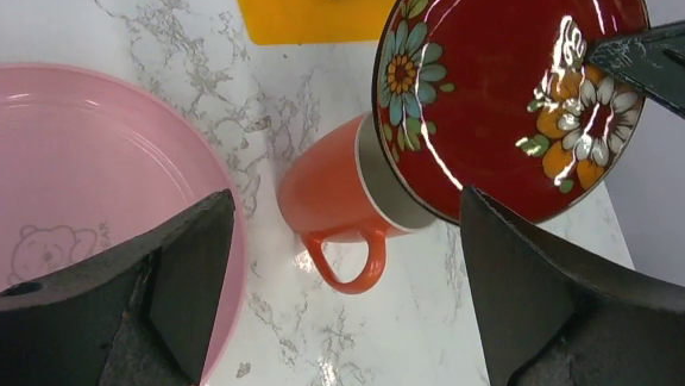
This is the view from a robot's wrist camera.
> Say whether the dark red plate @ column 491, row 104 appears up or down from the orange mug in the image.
up
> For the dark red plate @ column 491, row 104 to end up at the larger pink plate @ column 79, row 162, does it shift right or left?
left
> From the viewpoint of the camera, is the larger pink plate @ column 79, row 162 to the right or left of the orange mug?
left
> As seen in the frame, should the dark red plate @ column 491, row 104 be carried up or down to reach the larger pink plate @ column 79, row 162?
down
